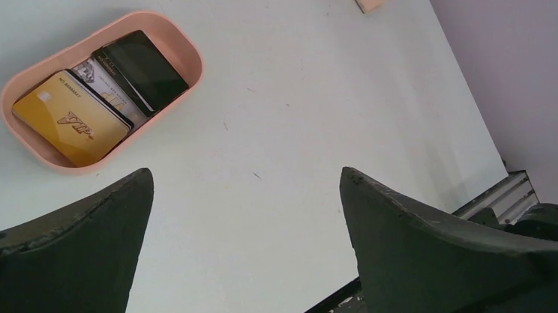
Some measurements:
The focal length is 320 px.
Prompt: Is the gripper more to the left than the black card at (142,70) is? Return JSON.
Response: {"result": false}

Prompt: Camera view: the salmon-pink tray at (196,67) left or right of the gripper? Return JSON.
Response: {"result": "left"}

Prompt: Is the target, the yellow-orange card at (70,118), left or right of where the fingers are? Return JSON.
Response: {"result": "left"}

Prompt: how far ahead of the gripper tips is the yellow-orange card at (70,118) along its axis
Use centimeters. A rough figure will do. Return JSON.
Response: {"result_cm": 12}

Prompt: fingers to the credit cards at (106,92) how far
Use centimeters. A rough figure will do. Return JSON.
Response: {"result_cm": 24}

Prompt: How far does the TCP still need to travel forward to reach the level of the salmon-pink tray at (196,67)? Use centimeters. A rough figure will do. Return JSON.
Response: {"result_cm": 21}

